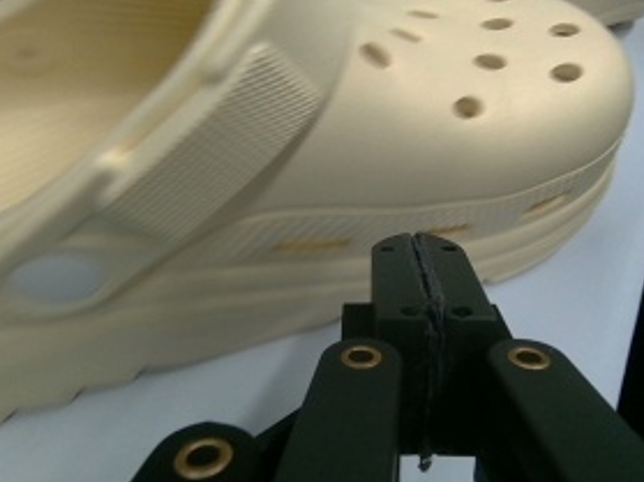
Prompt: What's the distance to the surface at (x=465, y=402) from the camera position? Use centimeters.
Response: 7.8 centimeters

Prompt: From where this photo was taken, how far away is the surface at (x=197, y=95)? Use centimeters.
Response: 9.2 centimeters

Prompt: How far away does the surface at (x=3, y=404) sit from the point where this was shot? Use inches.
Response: 5.2 inches

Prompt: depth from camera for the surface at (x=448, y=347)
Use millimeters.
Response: 77 millimeters

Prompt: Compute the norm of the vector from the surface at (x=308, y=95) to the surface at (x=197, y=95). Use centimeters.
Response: 2.2 centimeters

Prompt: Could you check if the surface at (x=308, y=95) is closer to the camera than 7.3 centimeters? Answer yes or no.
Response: no

